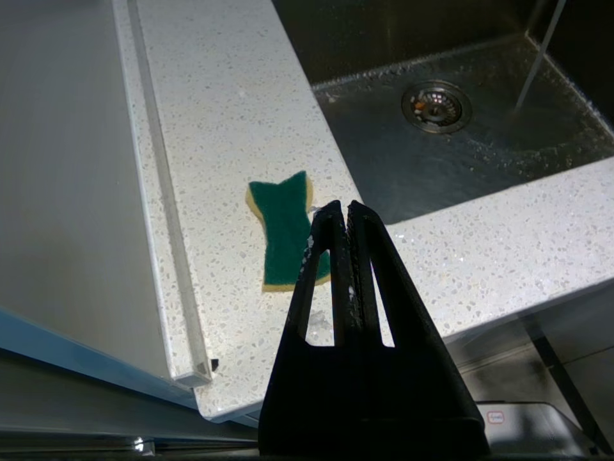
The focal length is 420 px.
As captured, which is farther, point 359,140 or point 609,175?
point 359,140

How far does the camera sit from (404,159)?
2.174 feet

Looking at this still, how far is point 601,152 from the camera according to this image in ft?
2.142

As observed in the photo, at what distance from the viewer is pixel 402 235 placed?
1.094 feet

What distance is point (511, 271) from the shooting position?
32.2 cm

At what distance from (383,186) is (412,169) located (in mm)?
58

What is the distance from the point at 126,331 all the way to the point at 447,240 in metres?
0.242

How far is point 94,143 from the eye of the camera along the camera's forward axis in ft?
1.000

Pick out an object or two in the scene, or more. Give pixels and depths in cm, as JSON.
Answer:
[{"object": "green-and-yellow sponge", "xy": [284, 234], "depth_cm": 33.5}]

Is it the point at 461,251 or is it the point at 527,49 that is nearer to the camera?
the point at 461,251

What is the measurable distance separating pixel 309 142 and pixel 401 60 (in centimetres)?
46.1

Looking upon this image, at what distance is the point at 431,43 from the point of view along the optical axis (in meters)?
0.734

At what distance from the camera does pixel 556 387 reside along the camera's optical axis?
1049mm

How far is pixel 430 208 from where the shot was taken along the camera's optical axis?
0.620 meters

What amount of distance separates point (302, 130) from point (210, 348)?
209 millimetres

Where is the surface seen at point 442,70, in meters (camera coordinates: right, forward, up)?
(0.244, 0.747, 0.287)

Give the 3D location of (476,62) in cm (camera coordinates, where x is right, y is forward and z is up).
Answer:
(30.7, 75.4, 30.4)

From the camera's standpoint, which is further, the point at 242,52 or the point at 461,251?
the point at 242,52
